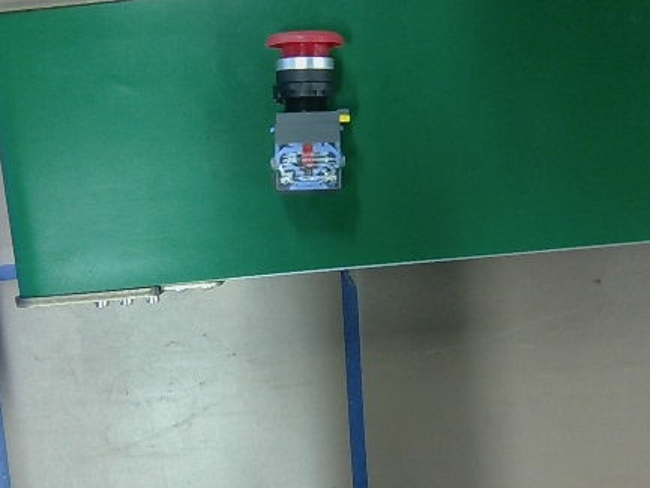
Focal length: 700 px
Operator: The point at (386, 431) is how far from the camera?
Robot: 47.0 cm.
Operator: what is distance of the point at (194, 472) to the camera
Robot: 46.9 cm.
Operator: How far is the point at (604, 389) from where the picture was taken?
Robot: 47.3 cm.
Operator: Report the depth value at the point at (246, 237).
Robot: 38.6 cm.
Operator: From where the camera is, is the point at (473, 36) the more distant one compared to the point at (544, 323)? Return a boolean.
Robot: False
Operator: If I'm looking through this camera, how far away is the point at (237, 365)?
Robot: 46.2 cm.
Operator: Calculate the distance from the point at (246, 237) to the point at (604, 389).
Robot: 26.6 cm.
